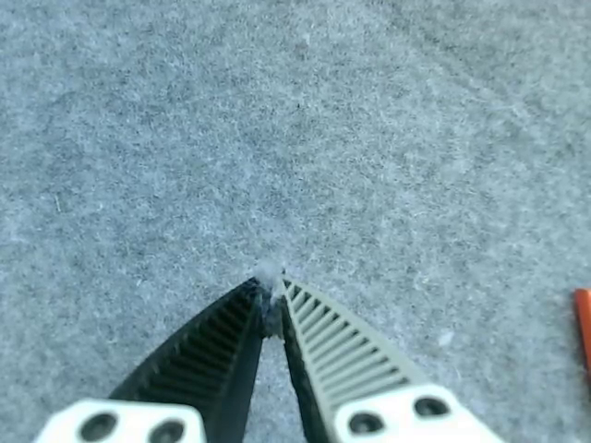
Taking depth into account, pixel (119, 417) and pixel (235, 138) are 12.2 cm apart.
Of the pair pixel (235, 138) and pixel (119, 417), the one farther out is pixel (235, 138).
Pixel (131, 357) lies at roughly 16.8 cm from the camera.
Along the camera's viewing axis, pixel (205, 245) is 17.0 cm out.
